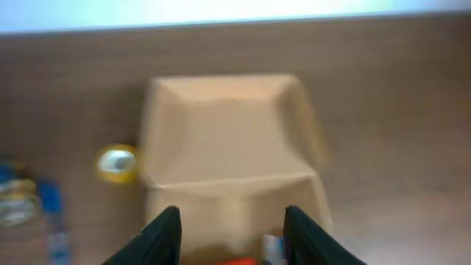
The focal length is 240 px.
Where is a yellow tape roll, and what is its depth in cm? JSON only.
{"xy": [116, 165], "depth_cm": 35.6}
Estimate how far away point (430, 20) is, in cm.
57.6
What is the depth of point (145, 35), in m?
0.489
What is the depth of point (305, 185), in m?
0.305
